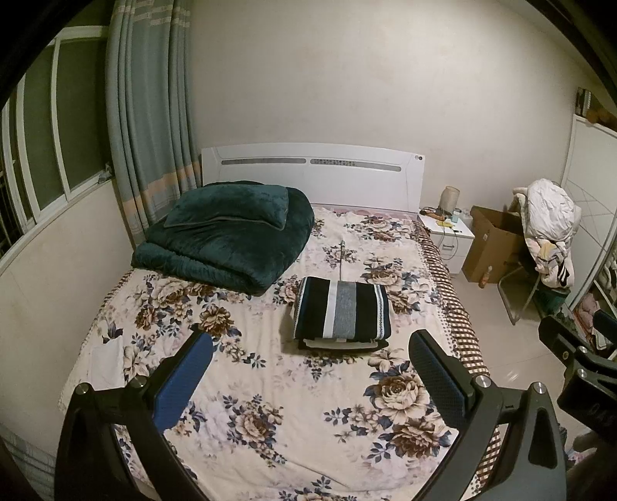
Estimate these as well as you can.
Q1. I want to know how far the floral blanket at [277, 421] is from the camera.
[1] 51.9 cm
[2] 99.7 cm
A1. 1

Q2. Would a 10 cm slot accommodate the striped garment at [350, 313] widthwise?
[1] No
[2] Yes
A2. 1

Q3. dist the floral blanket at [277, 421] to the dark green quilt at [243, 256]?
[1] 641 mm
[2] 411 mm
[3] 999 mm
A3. 1

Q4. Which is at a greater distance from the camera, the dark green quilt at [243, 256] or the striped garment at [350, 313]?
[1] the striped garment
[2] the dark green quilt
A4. 2

